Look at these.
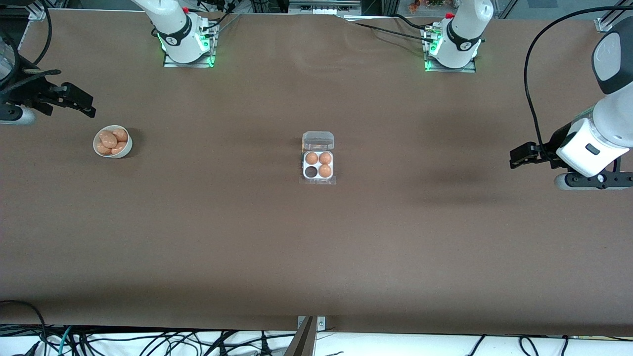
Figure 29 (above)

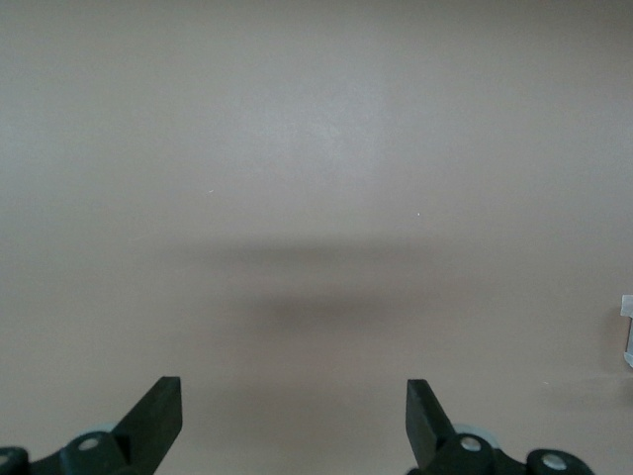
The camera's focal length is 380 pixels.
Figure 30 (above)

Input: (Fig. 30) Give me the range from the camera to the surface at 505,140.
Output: 49.2cm
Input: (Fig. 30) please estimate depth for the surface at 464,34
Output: 47.3cm
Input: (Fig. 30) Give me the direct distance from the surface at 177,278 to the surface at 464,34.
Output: 48.8cm
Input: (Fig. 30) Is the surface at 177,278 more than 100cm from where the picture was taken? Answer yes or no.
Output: no
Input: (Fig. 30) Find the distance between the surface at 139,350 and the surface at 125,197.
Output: 21.5cm
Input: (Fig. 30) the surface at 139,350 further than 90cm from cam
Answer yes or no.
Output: no
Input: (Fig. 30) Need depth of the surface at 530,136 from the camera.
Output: 49.1cm
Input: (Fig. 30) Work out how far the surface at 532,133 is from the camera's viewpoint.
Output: 49.1cm
